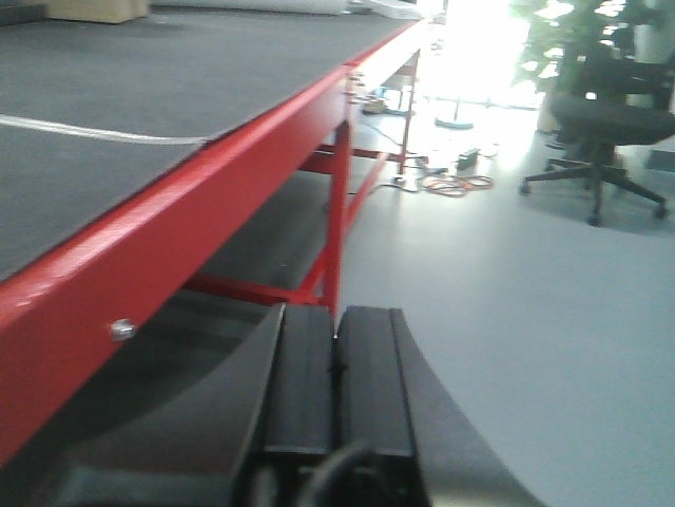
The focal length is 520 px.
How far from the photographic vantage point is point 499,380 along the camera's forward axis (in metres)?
1.40

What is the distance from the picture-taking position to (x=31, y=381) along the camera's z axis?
308 millimetres

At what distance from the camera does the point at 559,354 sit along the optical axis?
1514 millimetres

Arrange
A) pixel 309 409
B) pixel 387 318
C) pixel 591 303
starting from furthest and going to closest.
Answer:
pixel 591 303 → pixel 387 318 → pixel 309 409

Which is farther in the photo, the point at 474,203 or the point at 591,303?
the point at 474,203

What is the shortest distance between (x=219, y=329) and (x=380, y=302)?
20.33 inches

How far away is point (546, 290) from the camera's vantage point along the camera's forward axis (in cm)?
179.9

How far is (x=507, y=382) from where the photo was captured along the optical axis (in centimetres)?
140.2

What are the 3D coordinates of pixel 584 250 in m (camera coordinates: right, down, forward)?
(1.018, 0.088, 2.063)

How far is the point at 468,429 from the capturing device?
0.08m

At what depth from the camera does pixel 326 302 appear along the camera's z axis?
1.40 meters

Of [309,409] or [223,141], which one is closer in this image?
[309,409]

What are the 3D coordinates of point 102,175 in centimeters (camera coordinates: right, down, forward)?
(-20.0, -4.7, 47.2)

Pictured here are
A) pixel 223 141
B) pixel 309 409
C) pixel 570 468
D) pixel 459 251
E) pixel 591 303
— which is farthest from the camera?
pixel 459 251

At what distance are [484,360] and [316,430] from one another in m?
1.50

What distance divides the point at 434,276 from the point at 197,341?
2.781 feet

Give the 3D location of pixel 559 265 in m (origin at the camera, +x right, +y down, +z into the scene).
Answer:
(0.874, 0.139, 1.960)

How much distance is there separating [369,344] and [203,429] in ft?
0.13

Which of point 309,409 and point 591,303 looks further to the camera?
point 591,303

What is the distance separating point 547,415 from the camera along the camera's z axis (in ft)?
4.29

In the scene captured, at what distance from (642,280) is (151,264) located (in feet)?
6.43

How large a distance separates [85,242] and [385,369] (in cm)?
32.8

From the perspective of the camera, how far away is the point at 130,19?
1.50 m
